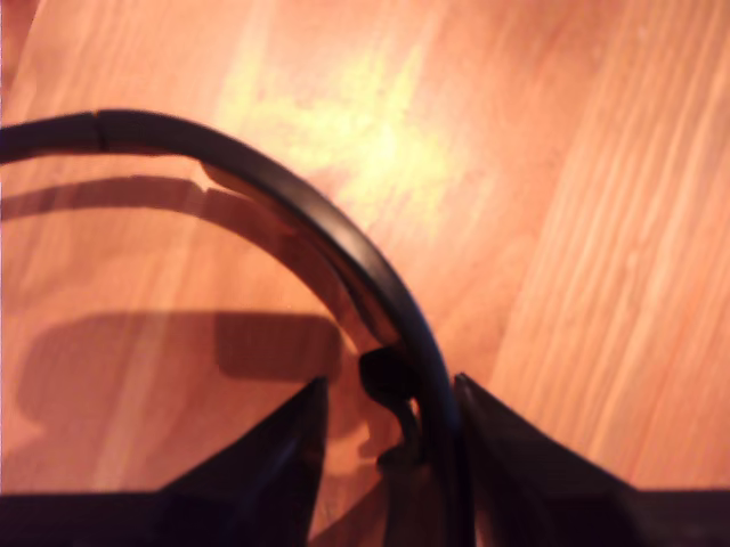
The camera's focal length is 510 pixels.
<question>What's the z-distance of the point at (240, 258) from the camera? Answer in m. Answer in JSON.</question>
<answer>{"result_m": 0.135}</answer>
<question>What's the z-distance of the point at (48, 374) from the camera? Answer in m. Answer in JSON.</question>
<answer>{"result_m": 0.132}</answer>
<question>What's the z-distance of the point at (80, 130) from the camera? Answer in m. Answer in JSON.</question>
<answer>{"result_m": 0.091}</answer>
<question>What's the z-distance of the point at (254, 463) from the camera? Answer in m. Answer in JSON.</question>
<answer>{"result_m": 0.089}</answer>
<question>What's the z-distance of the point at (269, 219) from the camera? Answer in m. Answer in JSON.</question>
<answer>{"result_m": 0.136}</answer>
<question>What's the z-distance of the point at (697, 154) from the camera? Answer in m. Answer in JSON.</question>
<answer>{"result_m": 0.148}</answer>
